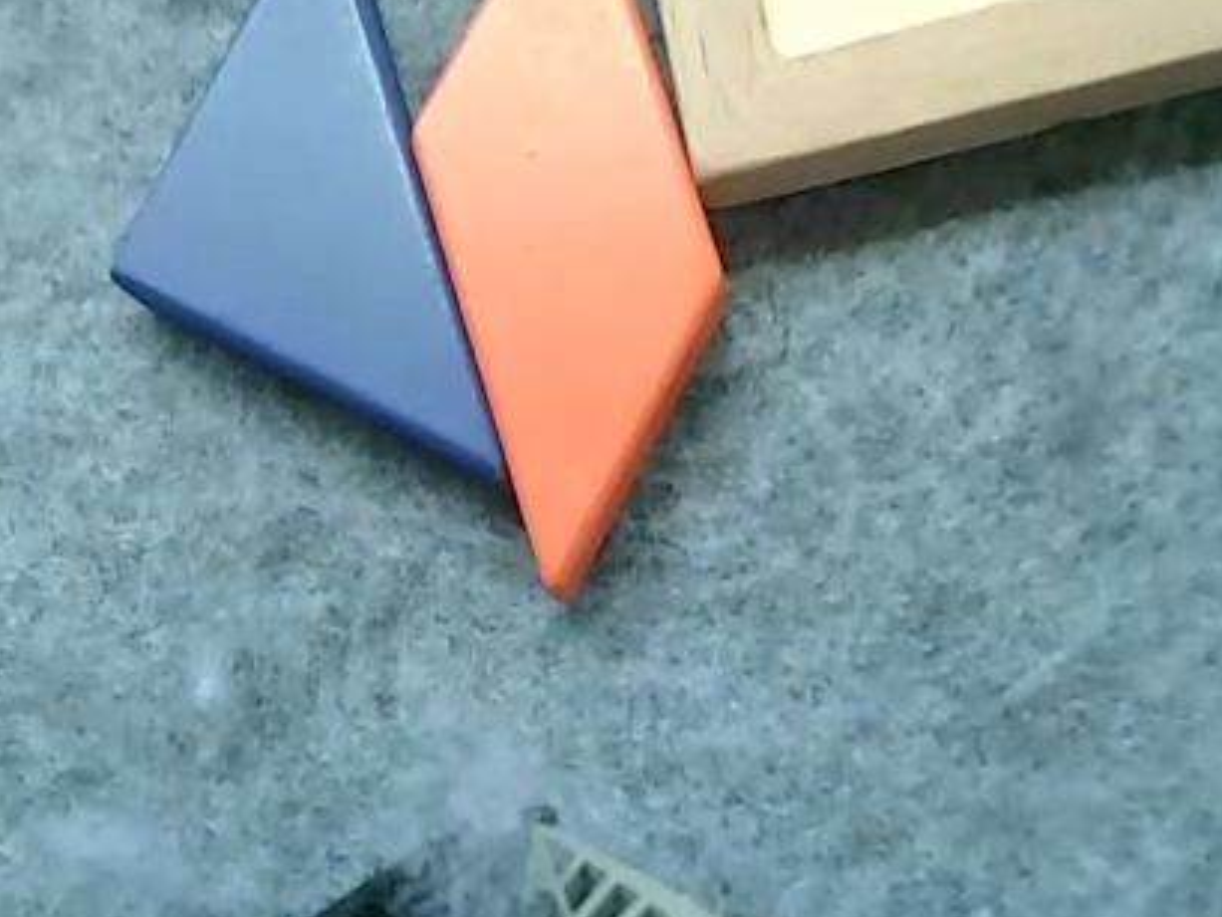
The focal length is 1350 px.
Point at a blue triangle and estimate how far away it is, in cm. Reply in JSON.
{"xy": [282, 240], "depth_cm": 13.7}
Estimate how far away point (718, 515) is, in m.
0.138
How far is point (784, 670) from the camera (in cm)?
13.6
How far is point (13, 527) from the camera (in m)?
0.149
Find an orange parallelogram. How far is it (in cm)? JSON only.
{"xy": [581, 249], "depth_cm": 13.2}
